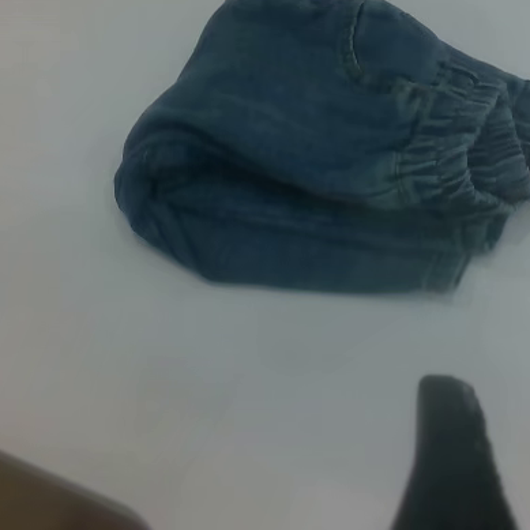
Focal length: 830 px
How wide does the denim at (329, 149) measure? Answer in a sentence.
Width-wise, the denim at (329, 149) comes in at 24.1 cm.
